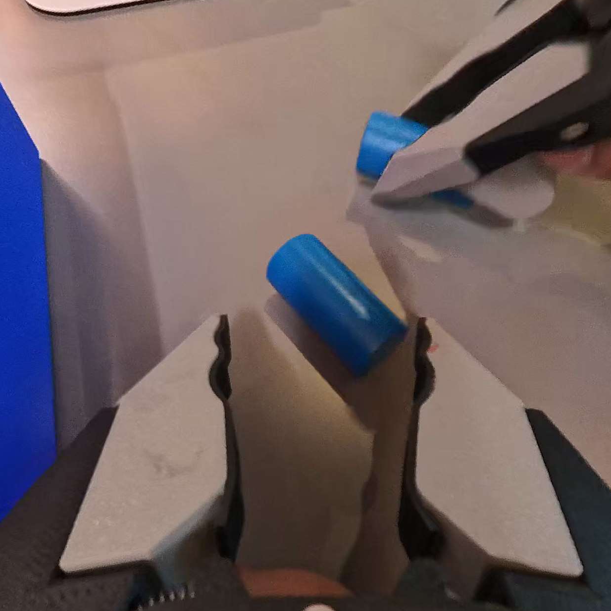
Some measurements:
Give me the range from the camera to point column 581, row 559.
The depth is 5.5 centimetres.
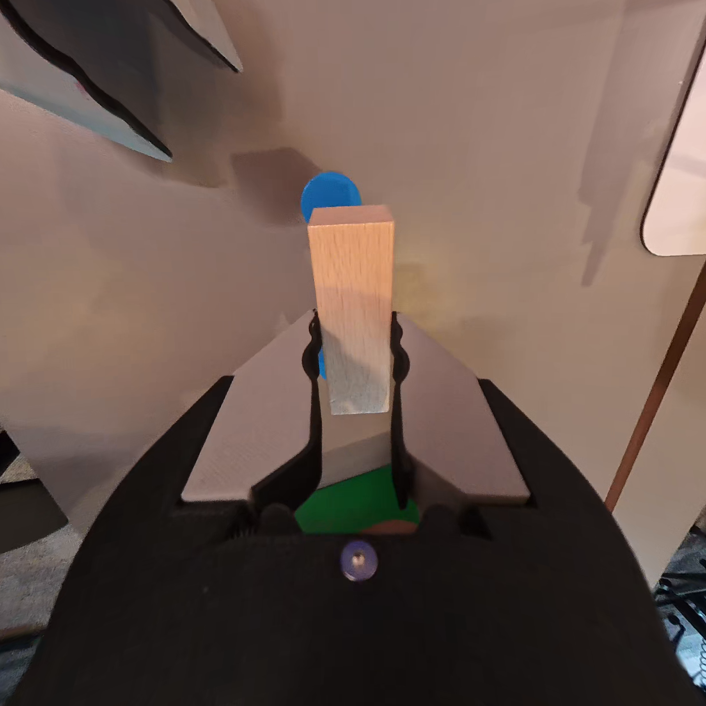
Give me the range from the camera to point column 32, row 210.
The depth is 18.4 centimetres.
